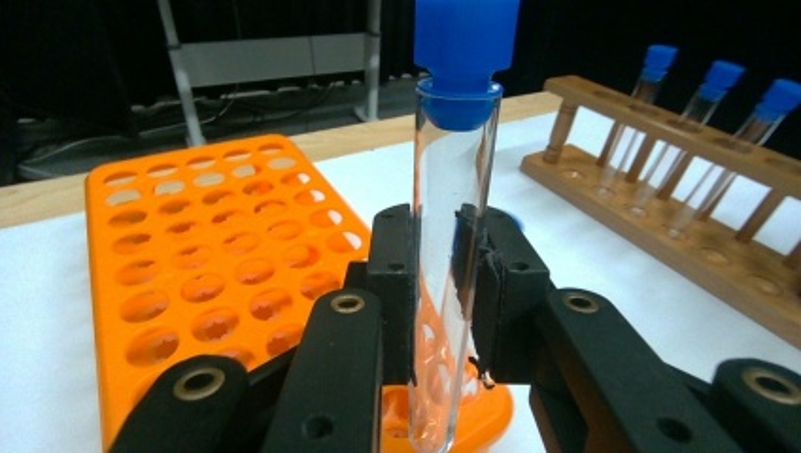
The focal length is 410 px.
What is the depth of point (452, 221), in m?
0.070
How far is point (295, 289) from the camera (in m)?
0.179
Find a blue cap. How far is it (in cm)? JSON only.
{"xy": [724, 72], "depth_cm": 24.8}
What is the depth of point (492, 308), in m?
0.078
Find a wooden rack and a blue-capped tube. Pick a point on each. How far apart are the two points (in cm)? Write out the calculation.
Wooden rack: pixel (741, 268), depth ≈ 26.9 cm
Blue-capped tube: pixel (463, 27), depth ≈ 5.2 cm
Difference in the image plane ≈ 22.4 cm
Depth difference = 26.9 − 5.2 = 21.7 cm
Straight-line distance = √(difference in the image plane² + depth difference²) = √(22.4² + 21.7²) = 31.2 cm
